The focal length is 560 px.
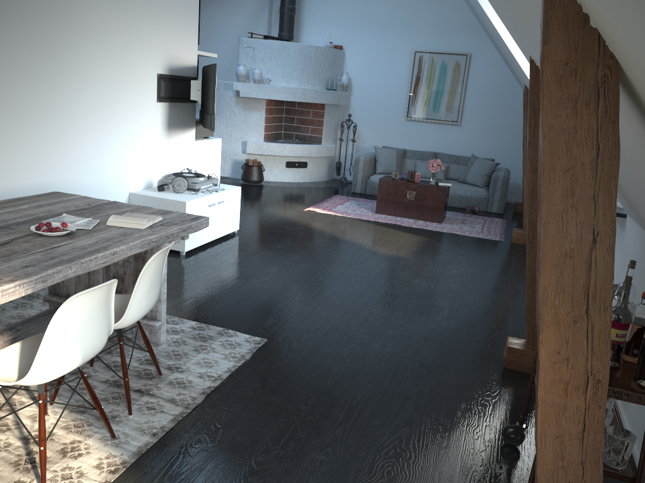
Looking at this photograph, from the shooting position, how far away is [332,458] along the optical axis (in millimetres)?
2466

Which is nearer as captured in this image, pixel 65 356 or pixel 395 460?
pixel 65 356

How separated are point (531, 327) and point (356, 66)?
763 cm

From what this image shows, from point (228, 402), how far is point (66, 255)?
1069 millimetres

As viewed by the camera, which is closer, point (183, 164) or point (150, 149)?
point (150, 149)

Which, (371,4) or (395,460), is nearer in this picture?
(395,460)

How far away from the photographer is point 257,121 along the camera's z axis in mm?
9415

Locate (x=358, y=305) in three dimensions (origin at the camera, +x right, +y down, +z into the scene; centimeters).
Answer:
(27, 49, 428)

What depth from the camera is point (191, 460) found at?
2.37m

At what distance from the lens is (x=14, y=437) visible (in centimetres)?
241

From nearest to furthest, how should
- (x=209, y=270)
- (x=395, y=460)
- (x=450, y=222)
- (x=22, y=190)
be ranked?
(x=395, y=460) < (x=22, y=190) < (x=209, y=270) < (x=450, y=222)

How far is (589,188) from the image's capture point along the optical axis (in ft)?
3.90

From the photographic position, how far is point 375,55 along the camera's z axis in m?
9.88

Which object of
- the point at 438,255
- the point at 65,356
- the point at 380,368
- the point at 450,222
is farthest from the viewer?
the point at 450,222

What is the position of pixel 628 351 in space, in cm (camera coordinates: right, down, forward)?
(110, 40, 201)

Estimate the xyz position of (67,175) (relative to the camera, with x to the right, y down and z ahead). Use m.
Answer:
(-2.01, -0.52, 4.40)

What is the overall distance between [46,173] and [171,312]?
149 centimetres

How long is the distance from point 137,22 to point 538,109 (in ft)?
11.6

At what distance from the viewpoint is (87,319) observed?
2091mm

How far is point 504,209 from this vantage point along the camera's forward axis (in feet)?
28.2

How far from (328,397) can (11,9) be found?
127 inches

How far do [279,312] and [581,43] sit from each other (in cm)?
313

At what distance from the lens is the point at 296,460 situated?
243cm
